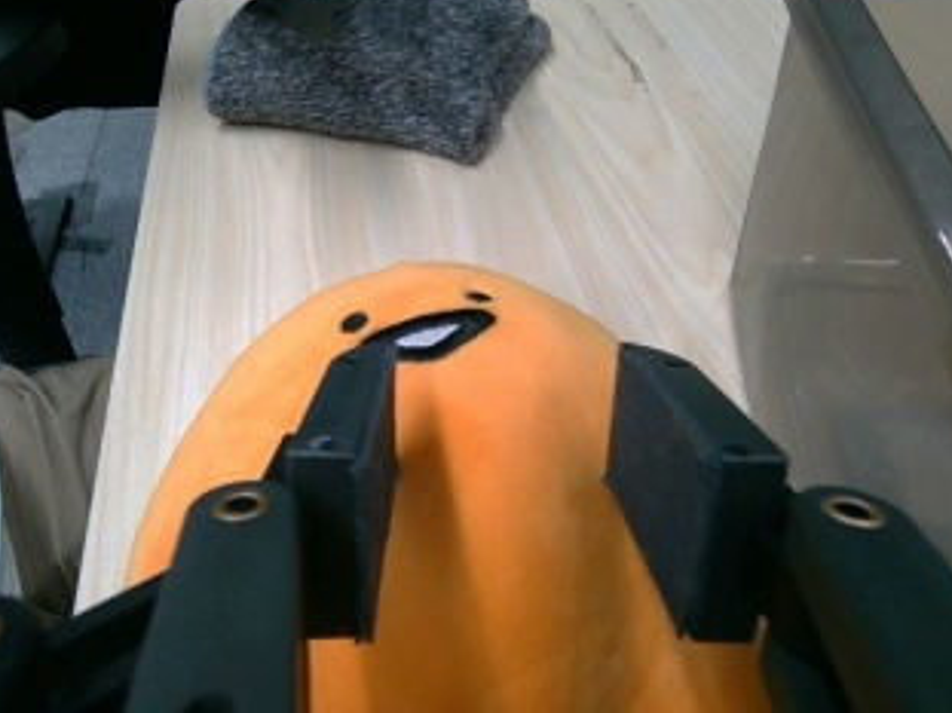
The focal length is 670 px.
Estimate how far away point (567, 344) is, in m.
0.13
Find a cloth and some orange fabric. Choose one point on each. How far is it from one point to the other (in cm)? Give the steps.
Cloth: pixel (384, 56), depth ≈ 32.1 cm
Orange fabric: pixel (512, 485), depth ≈ 9.8 cm
Offset across the image ≈ 16.5 cm
Depth offset = 32.1 − 9.8 = 22.3 cm
Total distance = √(offset across the image² + depth offset²) = √(16.5² + 22.3²) = 27.7 cm
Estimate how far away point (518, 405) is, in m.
0.11
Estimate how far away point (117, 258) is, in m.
1.31
